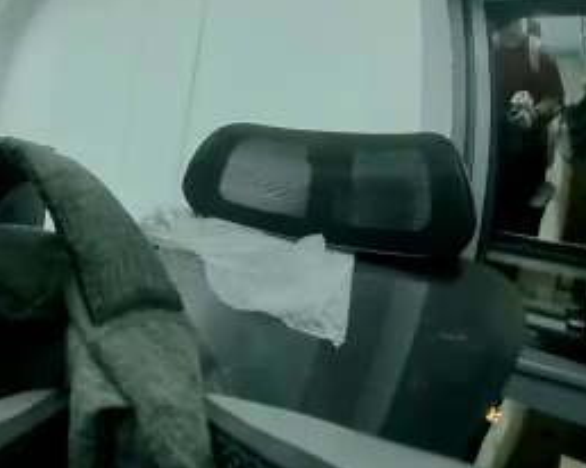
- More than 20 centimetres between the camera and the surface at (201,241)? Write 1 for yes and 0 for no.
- 1
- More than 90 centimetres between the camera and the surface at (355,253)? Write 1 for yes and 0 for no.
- 0
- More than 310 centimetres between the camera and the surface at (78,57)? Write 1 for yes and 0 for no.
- 0
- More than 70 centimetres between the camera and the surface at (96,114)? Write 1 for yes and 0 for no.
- 1
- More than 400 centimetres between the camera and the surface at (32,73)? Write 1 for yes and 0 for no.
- 0
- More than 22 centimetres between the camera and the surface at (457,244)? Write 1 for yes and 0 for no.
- 1
